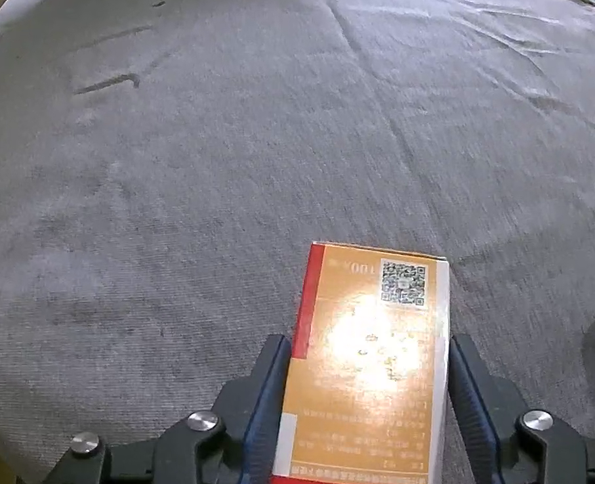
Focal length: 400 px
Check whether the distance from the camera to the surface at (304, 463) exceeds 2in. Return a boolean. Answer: true
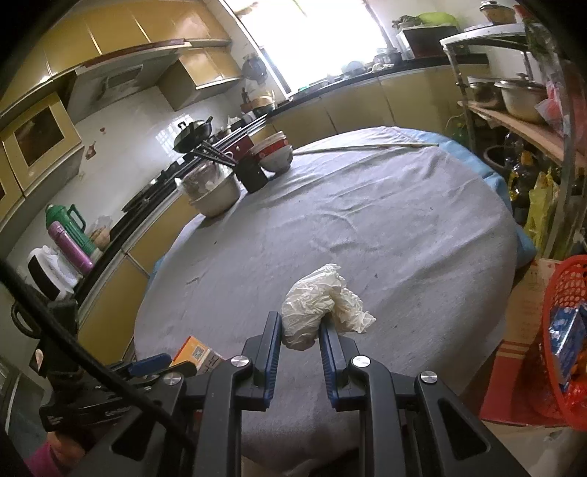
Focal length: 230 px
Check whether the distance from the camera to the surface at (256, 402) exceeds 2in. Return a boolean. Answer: true
